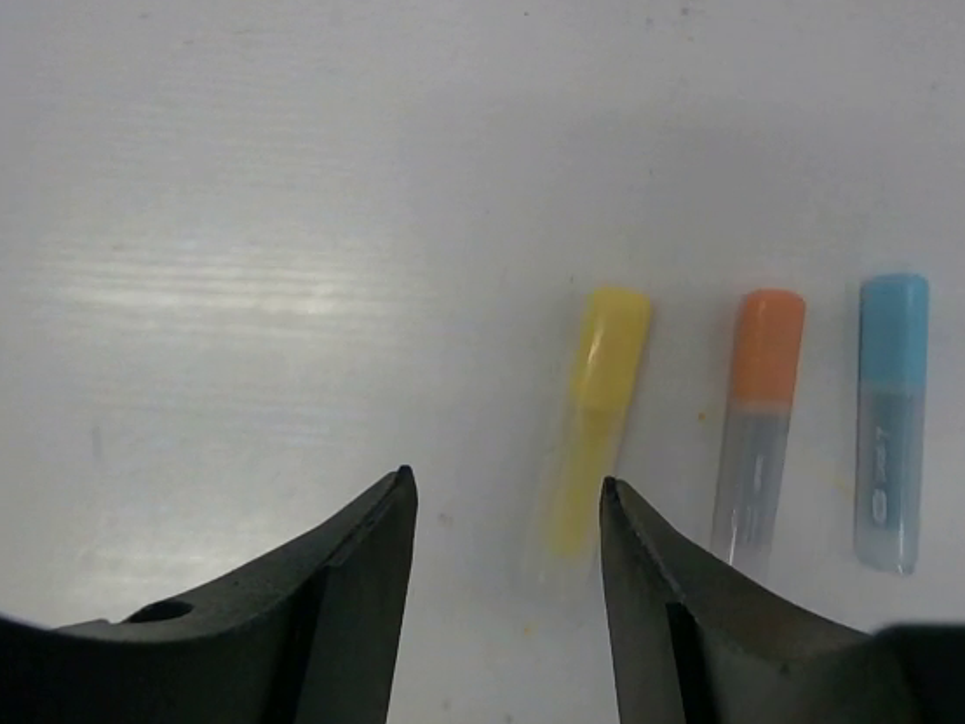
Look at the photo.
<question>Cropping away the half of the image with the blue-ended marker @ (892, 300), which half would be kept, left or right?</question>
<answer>Left</answer>
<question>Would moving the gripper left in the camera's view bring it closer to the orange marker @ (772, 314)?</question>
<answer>No</answer>
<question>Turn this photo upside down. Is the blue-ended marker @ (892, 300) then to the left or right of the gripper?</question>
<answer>Left</answer>
